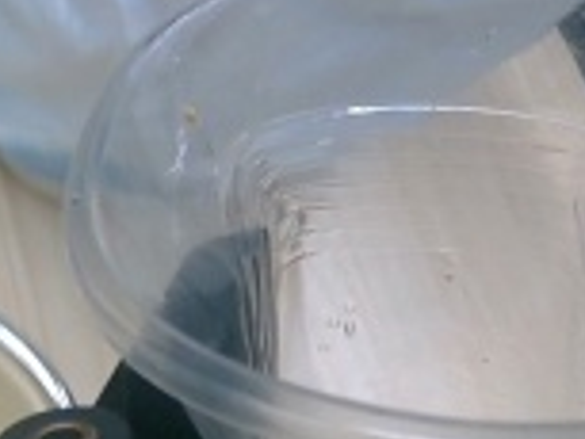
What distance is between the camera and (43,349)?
1.016ft

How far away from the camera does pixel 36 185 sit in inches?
13.30

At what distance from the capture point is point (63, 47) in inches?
9.57

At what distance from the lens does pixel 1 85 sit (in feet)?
0.923

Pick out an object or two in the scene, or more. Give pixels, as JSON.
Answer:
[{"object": "clear plastic cup", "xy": [472, 280]}]

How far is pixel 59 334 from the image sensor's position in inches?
12.39
